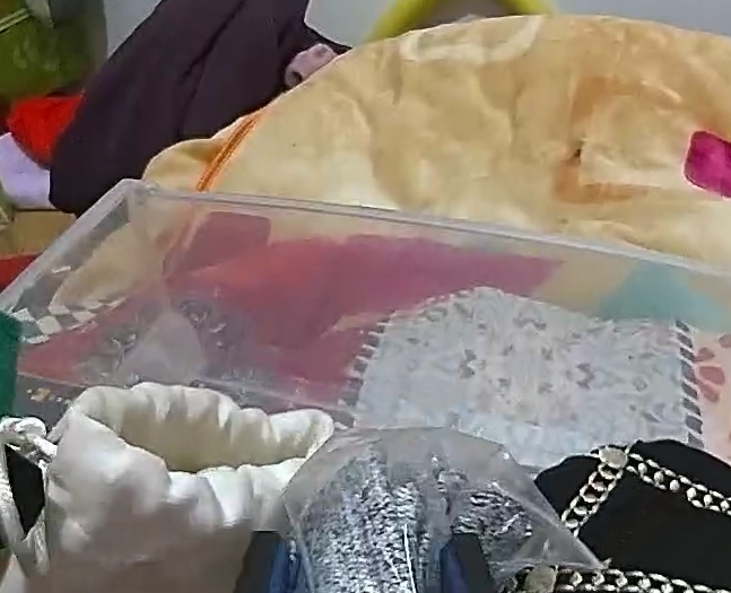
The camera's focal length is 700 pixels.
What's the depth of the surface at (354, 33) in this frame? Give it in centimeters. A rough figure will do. 149 centimeters
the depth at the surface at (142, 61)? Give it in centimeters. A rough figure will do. 78 centimeters
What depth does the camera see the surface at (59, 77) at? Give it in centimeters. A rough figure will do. 155 centimeters
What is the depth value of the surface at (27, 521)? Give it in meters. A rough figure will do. 0.11 meters
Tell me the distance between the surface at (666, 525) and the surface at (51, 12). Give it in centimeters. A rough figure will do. 166 centimeters
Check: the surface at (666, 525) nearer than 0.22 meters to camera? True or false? true
